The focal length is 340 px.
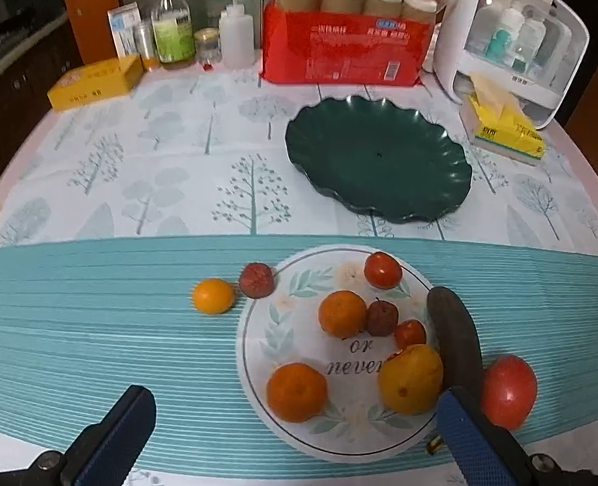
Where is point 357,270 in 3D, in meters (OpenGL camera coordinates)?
(0.058, -0.026, -0.327)

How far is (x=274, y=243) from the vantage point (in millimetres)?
340

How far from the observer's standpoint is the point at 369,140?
44.4cm

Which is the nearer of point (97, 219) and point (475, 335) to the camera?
point (475, 335)

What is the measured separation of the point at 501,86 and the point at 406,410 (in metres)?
0.56

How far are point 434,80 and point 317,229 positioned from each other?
50.5 centimetres

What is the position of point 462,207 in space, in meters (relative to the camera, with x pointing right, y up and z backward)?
(0.207, 0.051, -0.392)

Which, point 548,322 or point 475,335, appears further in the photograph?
point 548,322

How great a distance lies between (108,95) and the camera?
525 mm

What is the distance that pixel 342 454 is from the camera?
225 mm

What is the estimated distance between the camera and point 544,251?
14.34 inches

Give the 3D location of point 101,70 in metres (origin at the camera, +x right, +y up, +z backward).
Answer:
(-0.380, 0.359, -0.518)

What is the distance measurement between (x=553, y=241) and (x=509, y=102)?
0.829 ft

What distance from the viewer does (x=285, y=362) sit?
0.27 metres

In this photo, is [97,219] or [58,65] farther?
[58,65]

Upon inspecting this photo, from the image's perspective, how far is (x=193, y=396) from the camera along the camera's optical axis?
0.25 m

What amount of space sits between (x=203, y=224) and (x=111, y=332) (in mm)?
148

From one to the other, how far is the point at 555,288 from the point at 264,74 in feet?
1.82

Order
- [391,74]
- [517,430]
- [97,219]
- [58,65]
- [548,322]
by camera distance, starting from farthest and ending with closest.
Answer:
1. [58,65]
2. [391,74]
3. [97,219]
4. [548,322]
5. [517,430]

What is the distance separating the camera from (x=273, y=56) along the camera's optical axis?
490mm

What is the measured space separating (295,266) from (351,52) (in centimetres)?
39.0

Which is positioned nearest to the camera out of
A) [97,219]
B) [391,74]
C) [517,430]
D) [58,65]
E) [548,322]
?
[517,430]

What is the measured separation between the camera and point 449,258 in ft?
1.13
